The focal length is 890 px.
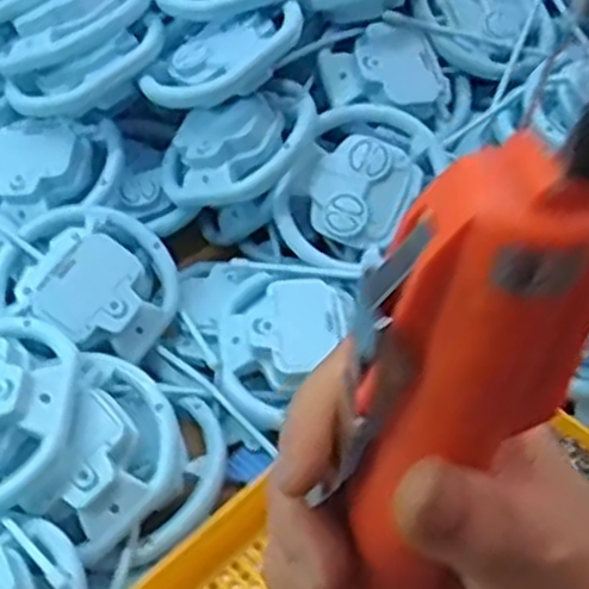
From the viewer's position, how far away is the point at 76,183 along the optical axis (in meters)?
0.543

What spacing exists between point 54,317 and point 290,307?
12.8 centimetres

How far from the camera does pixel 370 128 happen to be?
1.787 feet

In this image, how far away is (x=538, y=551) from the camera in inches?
8.42

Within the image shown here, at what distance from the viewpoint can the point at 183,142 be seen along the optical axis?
535 mm

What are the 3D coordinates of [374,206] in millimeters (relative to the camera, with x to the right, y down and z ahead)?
(47, -52, 520)

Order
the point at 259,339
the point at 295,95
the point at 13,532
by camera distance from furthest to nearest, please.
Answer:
the point at 295,95, the point at 259,339, the point at 13,532

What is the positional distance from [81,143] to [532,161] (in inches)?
16.44

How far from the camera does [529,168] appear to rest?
175mm

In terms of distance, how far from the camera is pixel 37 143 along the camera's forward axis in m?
0.543

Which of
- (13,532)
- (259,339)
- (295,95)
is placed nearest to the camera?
(13,532)

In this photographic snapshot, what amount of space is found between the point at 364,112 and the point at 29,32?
214mm

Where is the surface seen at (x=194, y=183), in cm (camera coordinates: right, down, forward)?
(-6.0, -6.7, 52.9)

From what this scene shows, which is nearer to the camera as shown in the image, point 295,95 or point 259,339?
point 259,339

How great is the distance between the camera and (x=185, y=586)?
426 mm

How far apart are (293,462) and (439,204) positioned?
8.0 centimetres

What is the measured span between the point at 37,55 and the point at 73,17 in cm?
3.3

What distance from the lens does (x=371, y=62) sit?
1.800 ft

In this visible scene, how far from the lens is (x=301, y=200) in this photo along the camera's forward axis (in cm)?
53.2

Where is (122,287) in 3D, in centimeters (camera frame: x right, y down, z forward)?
(-9.6, -0.4, 49.5)

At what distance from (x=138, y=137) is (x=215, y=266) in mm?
115

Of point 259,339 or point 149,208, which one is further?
point 149,208

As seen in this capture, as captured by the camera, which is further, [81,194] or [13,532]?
[81,194]
